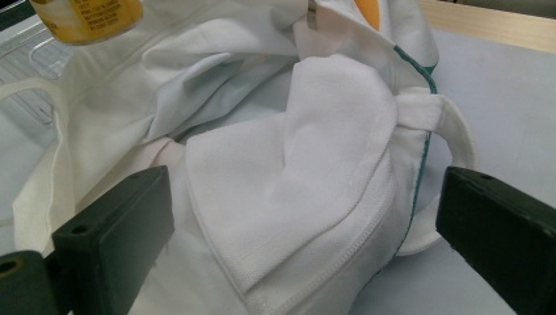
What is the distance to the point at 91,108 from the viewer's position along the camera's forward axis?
21.5cm

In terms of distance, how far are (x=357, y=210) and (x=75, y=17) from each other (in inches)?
8.13

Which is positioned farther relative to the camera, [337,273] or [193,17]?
[193,17]

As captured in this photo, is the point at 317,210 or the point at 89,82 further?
the point at 89,82

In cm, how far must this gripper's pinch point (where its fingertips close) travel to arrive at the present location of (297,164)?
5.8

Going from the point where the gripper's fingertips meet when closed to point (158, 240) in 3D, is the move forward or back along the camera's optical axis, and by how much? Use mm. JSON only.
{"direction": "back", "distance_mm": 27}

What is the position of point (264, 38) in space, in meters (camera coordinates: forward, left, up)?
(0.230, 0.011, 0.096)

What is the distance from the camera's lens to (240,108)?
265mm

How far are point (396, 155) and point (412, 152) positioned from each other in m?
0.012

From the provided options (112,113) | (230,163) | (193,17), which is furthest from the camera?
(193,17)

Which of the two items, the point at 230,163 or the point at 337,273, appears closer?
the point at 337,273

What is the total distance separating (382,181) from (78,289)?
12.2 centimetres

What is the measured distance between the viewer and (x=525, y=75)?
0.249m

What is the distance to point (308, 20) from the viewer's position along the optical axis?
22.7cm

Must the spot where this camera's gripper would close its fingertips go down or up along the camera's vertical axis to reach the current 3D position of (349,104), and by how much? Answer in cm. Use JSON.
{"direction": "up", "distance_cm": 3.8}

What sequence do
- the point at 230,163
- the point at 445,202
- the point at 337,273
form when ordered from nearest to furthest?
the point at 445,202 < the point at 337,273 < the point at 230,163

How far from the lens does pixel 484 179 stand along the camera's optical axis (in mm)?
80

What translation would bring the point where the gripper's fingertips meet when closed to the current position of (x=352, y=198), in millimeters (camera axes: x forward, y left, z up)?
(24, -27, -13)

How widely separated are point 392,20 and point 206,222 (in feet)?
0.692

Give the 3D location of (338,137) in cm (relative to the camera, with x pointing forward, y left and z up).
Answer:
(16.4, -3.5, 1.1)

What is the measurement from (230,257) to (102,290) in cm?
6.2

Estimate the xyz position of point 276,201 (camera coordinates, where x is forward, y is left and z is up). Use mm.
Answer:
(155, 1, -24)

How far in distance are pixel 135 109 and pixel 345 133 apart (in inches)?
6.27

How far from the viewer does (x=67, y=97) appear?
8.13 inches

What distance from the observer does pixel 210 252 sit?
12.5cm

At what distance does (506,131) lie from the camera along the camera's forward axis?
0.715 feet

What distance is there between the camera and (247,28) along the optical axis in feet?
0.733
